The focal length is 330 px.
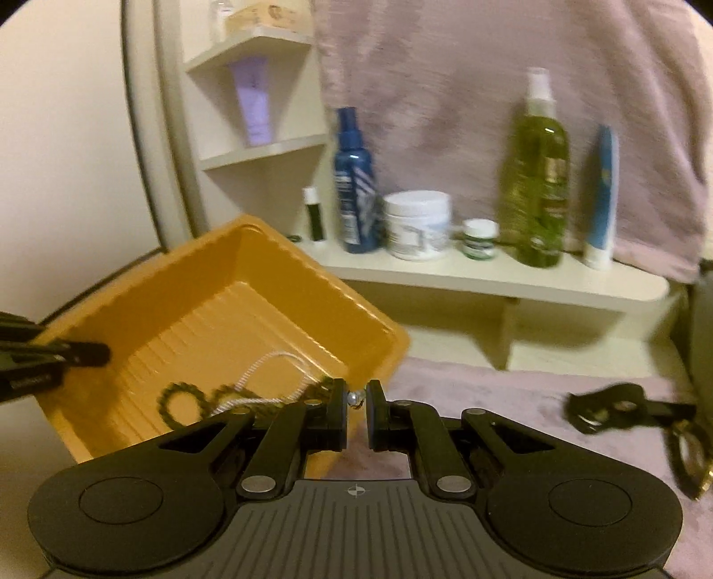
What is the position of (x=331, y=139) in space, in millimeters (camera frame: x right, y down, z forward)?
(-27, -192, 348)

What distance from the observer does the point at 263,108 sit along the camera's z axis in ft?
1.015

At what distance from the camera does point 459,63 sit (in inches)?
9.38

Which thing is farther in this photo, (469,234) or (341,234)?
(341,234)

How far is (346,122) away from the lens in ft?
0.939

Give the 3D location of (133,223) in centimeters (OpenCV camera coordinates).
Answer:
(-36.7, -13.8, 45.1)

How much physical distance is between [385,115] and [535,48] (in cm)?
17.0

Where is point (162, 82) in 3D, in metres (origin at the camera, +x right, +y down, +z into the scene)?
(-0.314, -0.368, 0.385)

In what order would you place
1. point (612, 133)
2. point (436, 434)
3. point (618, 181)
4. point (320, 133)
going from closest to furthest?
1. point (436, 434)
2. point (612, 133)
3. point (618, 181)
4. point (320, 133)

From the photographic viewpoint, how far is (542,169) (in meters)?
0.228

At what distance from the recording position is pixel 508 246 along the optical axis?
12.27 inches

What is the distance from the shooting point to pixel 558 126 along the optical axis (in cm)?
20.8

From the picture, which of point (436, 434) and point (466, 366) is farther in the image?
point (466, 366)

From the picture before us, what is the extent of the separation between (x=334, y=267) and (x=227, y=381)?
15.1cm

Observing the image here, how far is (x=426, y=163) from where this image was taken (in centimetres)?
30.8

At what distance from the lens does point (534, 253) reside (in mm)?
264

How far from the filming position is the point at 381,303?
1.400 feet

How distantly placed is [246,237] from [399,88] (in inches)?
8.53

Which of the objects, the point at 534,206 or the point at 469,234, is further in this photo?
the point at 469,234

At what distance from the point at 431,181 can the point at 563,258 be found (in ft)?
0.504

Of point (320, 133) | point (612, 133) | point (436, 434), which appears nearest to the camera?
point (436, 434)

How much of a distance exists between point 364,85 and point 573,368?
1.190 feet

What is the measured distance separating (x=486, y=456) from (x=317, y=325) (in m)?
0.277
